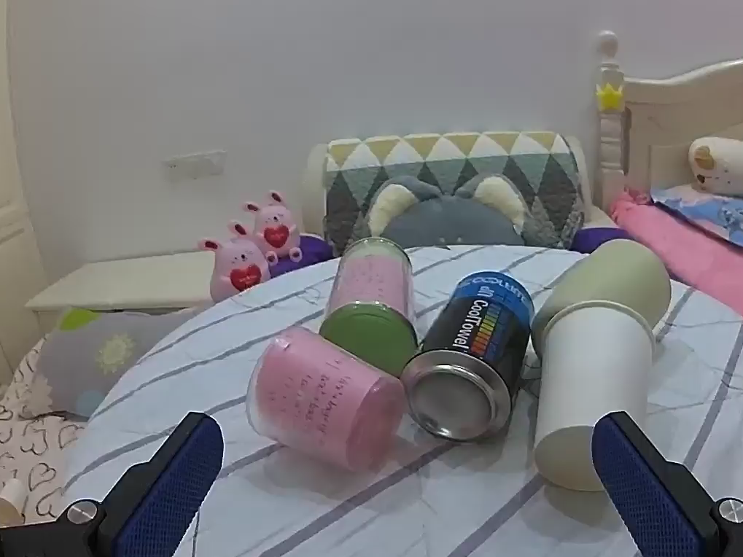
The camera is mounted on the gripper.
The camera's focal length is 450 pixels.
Moving the pink cup near (314,397) over to the white paper cup near (598,354) requires a horizontal shift in the frame to the right.
Vertical direction in the photo, the green-lidded jar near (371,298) to the pink cup near (314,397): down.
Carrying the white paper cup near (598,354) to the green-lidded jar means a horizontal move to the left in the frame.
